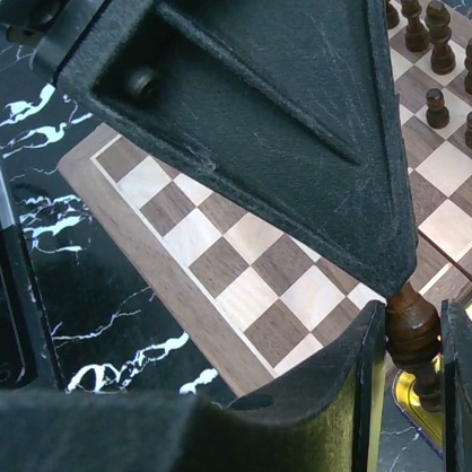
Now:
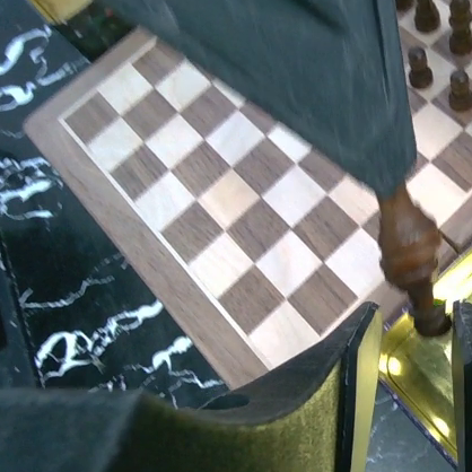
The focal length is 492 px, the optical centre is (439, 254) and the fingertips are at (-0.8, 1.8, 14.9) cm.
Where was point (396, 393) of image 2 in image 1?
[418, 423]
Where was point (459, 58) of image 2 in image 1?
out of view
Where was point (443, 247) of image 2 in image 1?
[461, 281]
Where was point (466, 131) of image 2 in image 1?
out of view
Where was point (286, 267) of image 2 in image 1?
[310, 300]
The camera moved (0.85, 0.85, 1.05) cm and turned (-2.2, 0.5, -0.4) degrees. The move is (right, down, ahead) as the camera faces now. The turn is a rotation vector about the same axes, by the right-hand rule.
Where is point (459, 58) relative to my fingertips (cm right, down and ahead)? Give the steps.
Match in image 1: out of view, so can't triangulate
Depth by eye ≈ 31.9 cm
Right of the camera = (x − centre x) × depth ÷ focal length = (459 − 439) × 31.9 ÷ 492 = 1.3 cm
Down from the camera = (y − centre y) × depth ÷ focal length = (58 − 254) × 31.9 ÷ 492 = -12.7 cm
Offset = (right, down, depth) − fingertips = (1.3, -12.7, 31.9) − (-0.8, 1.8, 14.9) = (2.1, -14.5, 17.0) cm
Would closing now pinch that exact spot? no
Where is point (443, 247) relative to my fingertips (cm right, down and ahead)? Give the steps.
Match in image 1: (461, 281)
Lens distortion: small
Corrected for the turn = (461, 281) rotated by (2.2, -0.5, 0.4) degrees = (457, 262)
Disparity in y = 262 − 247 = 15 px
Pixels from centre = 262 − 254 = 8 px
Depth = (focal length × move down − pixels from centre × move ahead) ÷ disparity = (492 × 0.85 − 8 × 1.05) ÷ 15 = (418.2 − 8.4) ÷ 15 = 409.8 ÷ 15 = 27.3 cm
Right of the camera = (x − centre x) × depth ÷ focal length = (443 − 439) × 27.3 ÷ 492 = 0.2 cm
Down from the camera = (y − centre y) × depth ÷ focal length = (247 − 254) × 27.3 ÷ 492 = -0.4 cm
Offset = (right, down, depth) − fingertips = (0.2, -0.4, 27.3) − (-0.8, 1.8, 14.9) = (1.0, -2.2, 12.4) cm
Would closing now pinch that exact spot? no
